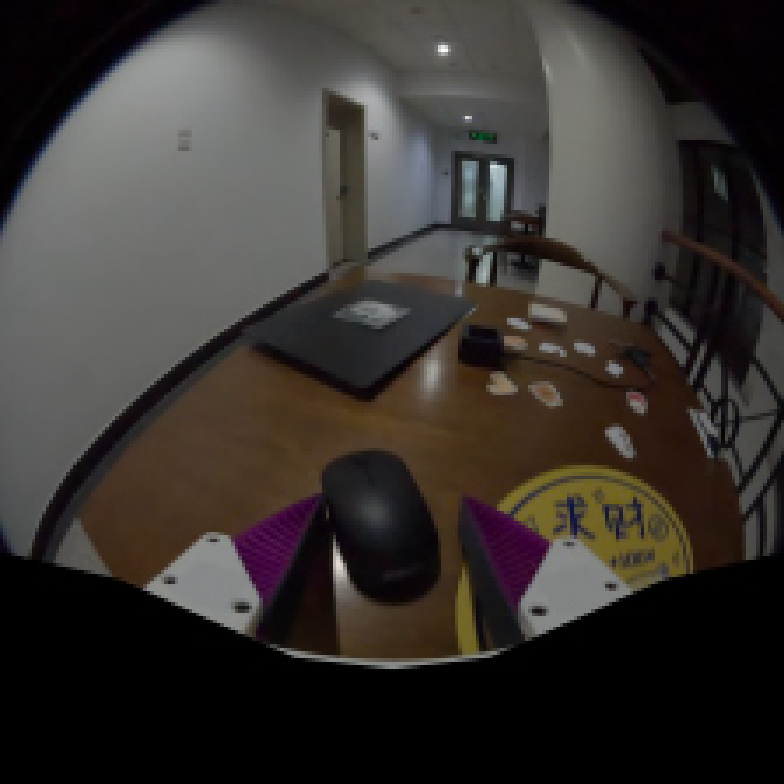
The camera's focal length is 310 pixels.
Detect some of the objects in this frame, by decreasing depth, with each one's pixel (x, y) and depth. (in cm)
1. wooden chair: [554, 250]; 103.5 cm
2. white small box: [537, 313]; 45.9 cm
3. small paper sticker: [516, 344]; 39.7 cm
4. black laptop: [358, 337]; 38.3 cm
5. small paper sticker: [498, 383]; 32.8 cm
6. small paper sticker: [544, 390]; 31.6 cm
7. small paper sticker: [635, 400]; 30.0 cm
8. small paper sticker: [617, 435]; 25.4 cm
9. black computer mouse: [383, 530]; 14.1 cm

